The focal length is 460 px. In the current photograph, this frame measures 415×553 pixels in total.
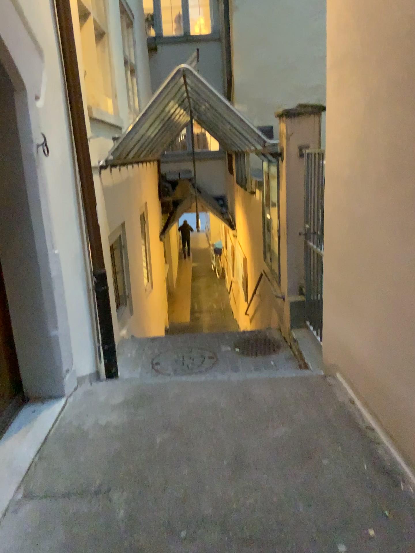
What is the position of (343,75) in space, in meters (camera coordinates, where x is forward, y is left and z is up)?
(2.49, -0.75, 1.06)

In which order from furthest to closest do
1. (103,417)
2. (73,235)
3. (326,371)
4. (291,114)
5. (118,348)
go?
(118,348), (291,114), (73,235), (326,371), (103,417)

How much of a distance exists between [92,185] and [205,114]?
5.29 feet

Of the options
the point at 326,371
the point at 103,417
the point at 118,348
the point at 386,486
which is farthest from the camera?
the point at 118,348

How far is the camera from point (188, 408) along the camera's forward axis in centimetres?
262

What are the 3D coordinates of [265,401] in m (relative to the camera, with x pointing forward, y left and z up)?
(2.65, -0.34, -0.76)

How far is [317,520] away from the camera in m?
1.74

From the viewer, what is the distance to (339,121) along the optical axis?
2582 millimetres

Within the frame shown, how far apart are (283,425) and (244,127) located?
3248 mm

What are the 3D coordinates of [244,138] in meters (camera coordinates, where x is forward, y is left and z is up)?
(4.73, -0.39, 1.37)

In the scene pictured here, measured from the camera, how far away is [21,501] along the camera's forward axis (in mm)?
1904

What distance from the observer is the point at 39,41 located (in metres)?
2.64

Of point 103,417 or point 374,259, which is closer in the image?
point 374,259

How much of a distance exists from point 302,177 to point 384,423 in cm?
260

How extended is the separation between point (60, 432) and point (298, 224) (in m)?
2.88

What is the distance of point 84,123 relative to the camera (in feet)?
11.2

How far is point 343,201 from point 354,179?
0.22 meters

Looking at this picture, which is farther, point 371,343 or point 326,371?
point 326,371

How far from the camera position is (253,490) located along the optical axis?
6.27 ft

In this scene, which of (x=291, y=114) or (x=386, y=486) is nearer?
(x=386, y=486)

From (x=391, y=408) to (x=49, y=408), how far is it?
1857 millimetres

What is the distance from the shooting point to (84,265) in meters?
3.64

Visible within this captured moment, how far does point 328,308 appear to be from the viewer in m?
3.03
